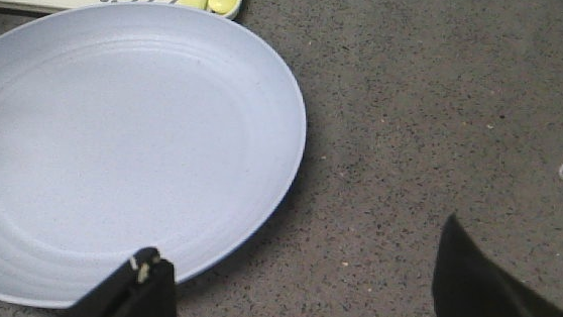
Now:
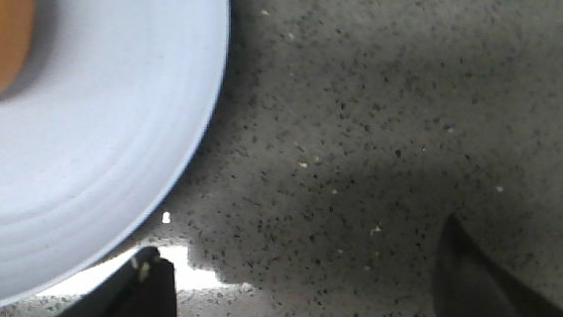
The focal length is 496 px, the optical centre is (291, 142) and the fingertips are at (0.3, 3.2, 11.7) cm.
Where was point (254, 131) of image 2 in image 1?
[308, 234]
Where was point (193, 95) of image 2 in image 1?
[268, 191]
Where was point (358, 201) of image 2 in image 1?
[389, 301]
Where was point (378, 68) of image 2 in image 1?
[407, 204]
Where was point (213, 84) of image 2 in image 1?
[286, 182]
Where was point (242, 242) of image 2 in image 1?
out of view
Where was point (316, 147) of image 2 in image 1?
[356, 253]
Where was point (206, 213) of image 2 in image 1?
[259, 290]
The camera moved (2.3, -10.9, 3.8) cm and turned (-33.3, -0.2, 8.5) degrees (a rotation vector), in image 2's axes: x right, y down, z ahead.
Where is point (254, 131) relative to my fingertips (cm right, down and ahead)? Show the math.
Match in image 1: (308, 234)
Lens distortion: small
With the camera's turn undone = (308, 234) rotated by (33.3, 0.2, -8.5) degrees = (302, -69)
Shift in y = -69 - 131 = -200 px
Pixels from centre = -69 - 142 = -211 px
Depth = (focal length * move down - pixels from centre * move ahead) / shift = (496 * (-10.9) - (-211) * 3.8) / (-200) = (-5406.4 - (-801.8)) / (-200) = -4604.6 / (-200) = 23.0 cm
Right of the camera = (x - centre x) * depth / focal length = (254 - 291) * 23.0 / 496 = -1.7 cm
Down from the camera = (y - centre y) * depth / focal length = (131 - 142) * 23.0 / 496 = -0.5 cm
Offset = (right, down, depth) - fingertips = (-1.7, -0.5, 23.0) - (0.3, 3.2, 11.7) = (-2.0, -3.7, 11.3) cm
Between the fingers? no
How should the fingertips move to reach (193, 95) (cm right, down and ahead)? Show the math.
Match in image 1: (268, 191)
Lens distortion: small
With the camera's turn undone = (268, 191) rotated by (33.3, 0.2, -8.5) degrees = (252, -113)
Shift in y = -113 - 95 = -208 px
Pixels from centre = -113 - 142 = -255 px
Depth = (focal length * move down - pixels from centre * move ahead) / shift = (496 * (-10.9) - (-255) * 3.8) / (-208) = (-5406.4 - (-969)) / (-208) = -4437.4 / (-208) = 21.3 cm
Right of the camera = (x - centre x) * depth / focal length = (193 - 291) * 21.3 / 496 = -4.2 cm
Down from the camera = (y - centre y) * depth / focal length = (95 - 142) * 21.3 / 496 = -2.0 cm
Offset = (right, down, depth) - fingertips = (-4.2, -2.0, 21.3) - (0.3, 3.2, 11.7) = (-4.5, -5.2, 9.6) cm
Between the fingers? no
